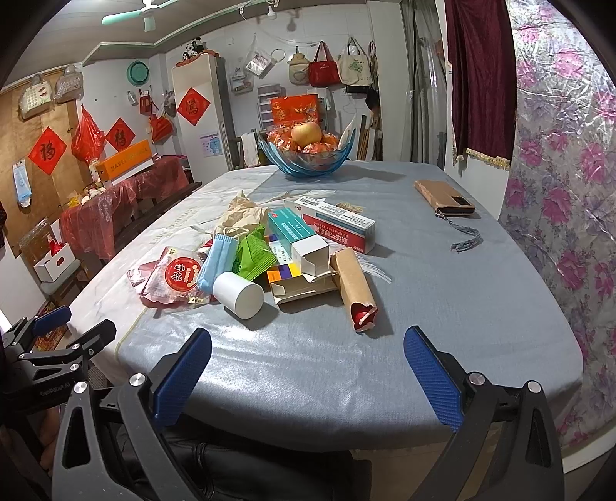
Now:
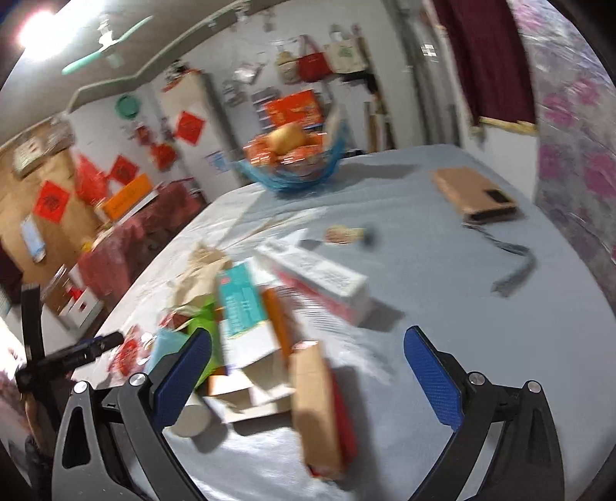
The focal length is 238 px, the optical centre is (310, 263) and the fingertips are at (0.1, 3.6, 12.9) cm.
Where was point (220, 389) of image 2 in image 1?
[276, 278]
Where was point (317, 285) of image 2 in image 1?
[344, 223]
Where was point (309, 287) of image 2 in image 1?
[336, 226]
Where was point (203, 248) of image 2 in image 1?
[243, 197]
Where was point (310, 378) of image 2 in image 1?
[349, 263]
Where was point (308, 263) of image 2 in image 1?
[337, 211]
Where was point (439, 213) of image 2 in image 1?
[419, 207]
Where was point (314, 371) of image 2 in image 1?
[351, 260]
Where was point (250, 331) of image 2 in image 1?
[306, 238]
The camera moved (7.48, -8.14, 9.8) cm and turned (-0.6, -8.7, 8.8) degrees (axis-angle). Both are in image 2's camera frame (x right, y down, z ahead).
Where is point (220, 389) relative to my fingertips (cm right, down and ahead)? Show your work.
Match in image 1: (276, 278)
Lens distortion: too large to triangulate
Estimated depth ~ 15.4 cm
Right of the camera ~ -6.8 cm
Down from the camera ~ 9.7 cm
From the fingertips = (right, down, depth) - fingertips = (-6.8, 9.7, 15.4) - (0.1, 3.6, 12.9) = (-6.9, 6.1, 2.5) cm
Is that point where the fingertips would close? no
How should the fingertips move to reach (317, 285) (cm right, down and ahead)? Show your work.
Match in image 1: (344, 223)
Lens distortion: small
Corrected for the turn = (344, 223) rotated by (0.6, 8.7, -8.8) degrees = (375, 211)
Shift in y = 211 - 285 = -74 px
Pixels from centre = 211 - 263 = -52 px
Depth = (focal length * move down - pixels from centre * move ahead) / shift = (238 * (-8.14) - (-52) * 9.8) / (-74) = (-1937.32 - (-509.6)) / (-74) = -1427.72 / (-74) = 19.3 cm
Right of the camera = (x - centre x) * depth / focal length = (317 - 310) * 19.3 / 238 = 0.6 cm
Down from the camera = (y - centre y) * depth / focal length = (285 - 263) * 19.3 / 238 = 1.8 cm
From the fingertips = (right, down, depth) - fingertips = (0.6, 1.8, 19.3) - (0.1, 3.6, 12.9) = (0.5, -1.8, 6.4) cm
Is that point where the fingertips would close? no
